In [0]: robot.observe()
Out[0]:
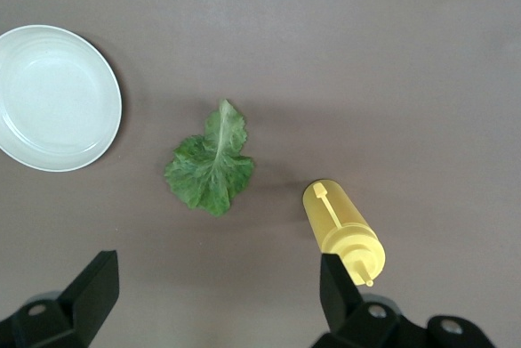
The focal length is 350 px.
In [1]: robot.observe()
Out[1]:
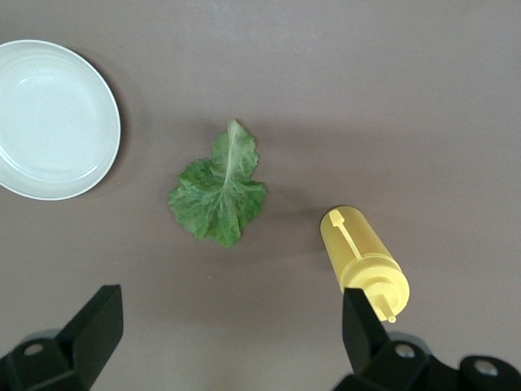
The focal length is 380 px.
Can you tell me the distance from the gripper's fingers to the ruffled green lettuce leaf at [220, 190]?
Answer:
32.3 cm
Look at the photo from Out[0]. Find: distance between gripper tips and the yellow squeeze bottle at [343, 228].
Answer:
23.7 cm
